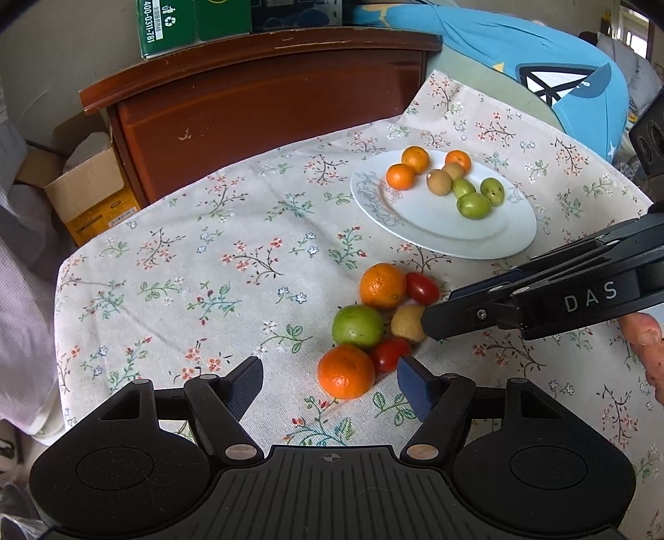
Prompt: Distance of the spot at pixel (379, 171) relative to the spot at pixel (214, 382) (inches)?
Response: 11.8 in

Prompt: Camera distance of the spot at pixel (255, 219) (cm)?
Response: 28.8 cm

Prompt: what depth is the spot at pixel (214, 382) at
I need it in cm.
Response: 9.6 cm

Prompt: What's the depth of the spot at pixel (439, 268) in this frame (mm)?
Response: 246 mm

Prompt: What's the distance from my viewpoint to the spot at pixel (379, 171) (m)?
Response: 0.331 m

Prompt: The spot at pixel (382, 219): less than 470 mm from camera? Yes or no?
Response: yes

